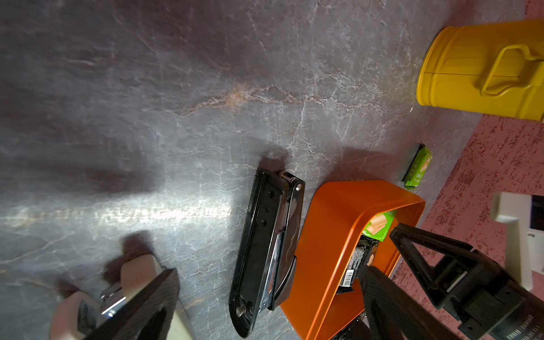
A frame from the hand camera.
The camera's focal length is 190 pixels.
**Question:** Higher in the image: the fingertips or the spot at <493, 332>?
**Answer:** the fingertips

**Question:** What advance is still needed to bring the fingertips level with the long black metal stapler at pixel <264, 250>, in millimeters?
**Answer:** around 51 millimeters

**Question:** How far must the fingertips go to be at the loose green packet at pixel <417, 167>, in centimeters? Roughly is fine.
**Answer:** around 37 centimeters

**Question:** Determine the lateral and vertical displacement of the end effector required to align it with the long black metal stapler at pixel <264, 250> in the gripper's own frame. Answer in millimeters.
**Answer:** left: 5 millimeters and down: 41 millimeters

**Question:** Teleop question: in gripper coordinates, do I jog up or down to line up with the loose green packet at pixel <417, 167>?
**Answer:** down

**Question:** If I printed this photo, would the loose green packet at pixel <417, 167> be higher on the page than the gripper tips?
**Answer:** yes

